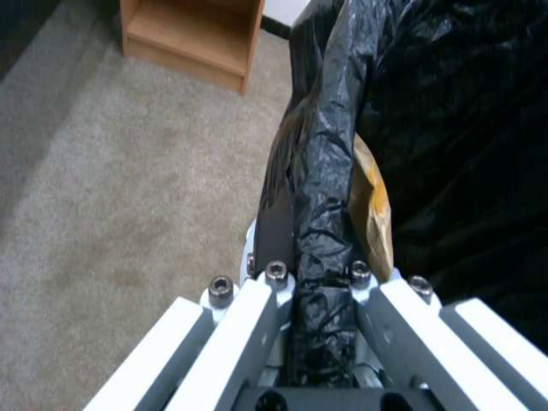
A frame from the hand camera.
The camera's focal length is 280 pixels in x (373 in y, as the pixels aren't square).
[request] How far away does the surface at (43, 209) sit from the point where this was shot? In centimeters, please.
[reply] 57.0 cm from the camera.
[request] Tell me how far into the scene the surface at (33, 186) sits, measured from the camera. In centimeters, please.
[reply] The surface at (33, 186) sits about 58.1 cm away.
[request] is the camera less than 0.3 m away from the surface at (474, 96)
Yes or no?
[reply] yes
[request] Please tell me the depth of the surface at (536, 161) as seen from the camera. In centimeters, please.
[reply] 19.0 cm or so.
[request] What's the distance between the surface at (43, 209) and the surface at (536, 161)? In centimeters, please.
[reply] The distance is about 76.4 cm.
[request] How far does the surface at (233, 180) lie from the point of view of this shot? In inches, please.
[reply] 30.6 in, roughly.
